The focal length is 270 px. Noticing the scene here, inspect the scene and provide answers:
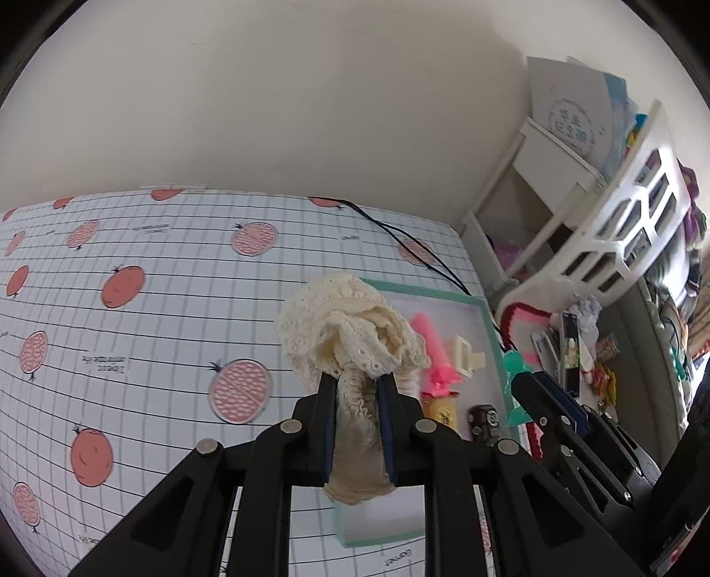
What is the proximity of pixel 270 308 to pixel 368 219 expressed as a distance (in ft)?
0.783

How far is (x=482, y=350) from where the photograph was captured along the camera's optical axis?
0.353 m

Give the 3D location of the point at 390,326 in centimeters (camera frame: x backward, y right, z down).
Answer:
(-11.2, 1.5, 0.9)

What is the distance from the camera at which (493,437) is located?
258mm

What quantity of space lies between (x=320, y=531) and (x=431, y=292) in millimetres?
314

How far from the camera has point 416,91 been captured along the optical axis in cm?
35.3

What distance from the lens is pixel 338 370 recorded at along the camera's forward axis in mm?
107

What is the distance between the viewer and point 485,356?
35.1 cm

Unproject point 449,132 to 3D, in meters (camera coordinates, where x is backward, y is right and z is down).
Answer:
(-0.420, 0.182, -0.328)

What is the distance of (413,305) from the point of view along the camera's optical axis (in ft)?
1.185

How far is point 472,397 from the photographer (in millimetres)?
309

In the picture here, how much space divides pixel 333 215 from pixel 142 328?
1.080ft

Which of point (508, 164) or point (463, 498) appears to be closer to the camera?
point (463, 498)

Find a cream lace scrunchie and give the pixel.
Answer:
(351, 333)

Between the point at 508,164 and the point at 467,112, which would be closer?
the point at 467,112

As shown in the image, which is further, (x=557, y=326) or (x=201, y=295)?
(x=557, y=326)

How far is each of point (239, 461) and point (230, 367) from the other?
208 millimetres

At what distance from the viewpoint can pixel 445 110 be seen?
1.256 feet
